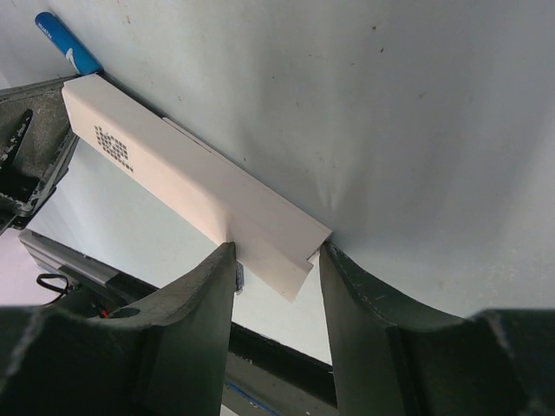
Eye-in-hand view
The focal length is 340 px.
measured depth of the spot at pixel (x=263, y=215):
13.7 cm
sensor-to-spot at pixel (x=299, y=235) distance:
13.4 cm
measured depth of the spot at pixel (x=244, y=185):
14.4 cm
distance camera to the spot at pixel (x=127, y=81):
16.8 cm
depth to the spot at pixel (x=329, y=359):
19.8 cm
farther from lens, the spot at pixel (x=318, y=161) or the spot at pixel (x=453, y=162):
the spot at pixel (x=318, y=161)
